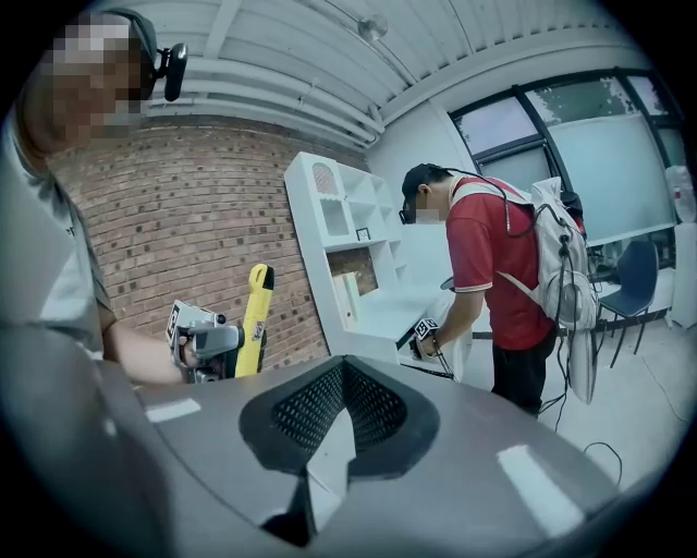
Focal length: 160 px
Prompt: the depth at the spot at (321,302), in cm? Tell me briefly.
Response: Around 105cm.

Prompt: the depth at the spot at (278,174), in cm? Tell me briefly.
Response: Around 109cm.

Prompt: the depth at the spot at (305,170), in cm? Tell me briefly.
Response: Around 89cm.

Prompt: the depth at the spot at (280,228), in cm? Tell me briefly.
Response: Around 108cm.

